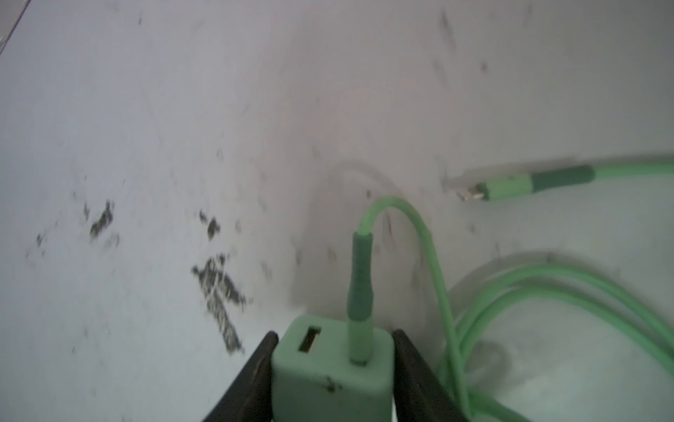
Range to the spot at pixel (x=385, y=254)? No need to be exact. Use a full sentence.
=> The camera sees the spot at pixel (x=385, y=254) at a depth of 10 cm.
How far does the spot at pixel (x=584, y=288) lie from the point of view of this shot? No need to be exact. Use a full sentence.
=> The camera depth at the spot at pixel (x=584, y=288) is 8 cm.
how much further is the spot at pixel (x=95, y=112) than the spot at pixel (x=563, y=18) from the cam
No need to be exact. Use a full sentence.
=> The distance from the camera to the spot at pixel (x=95, y=112) minus the distance to the spot at pixel (x=563, y=18) comes out to 6 cm.
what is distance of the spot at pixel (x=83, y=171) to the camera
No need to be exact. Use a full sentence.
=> The distance between the lens and the spot at pixel (x=83, y=171) is 14 cm.
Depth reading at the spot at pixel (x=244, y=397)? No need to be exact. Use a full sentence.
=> Measured from the camera, the spot at pixel (x=244, y=397) is 6 cm away.
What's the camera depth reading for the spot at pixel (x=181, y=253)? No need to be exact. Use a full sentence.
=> The spot at pixel (x=181, y=253) appears at a camera distance of 13 cm.
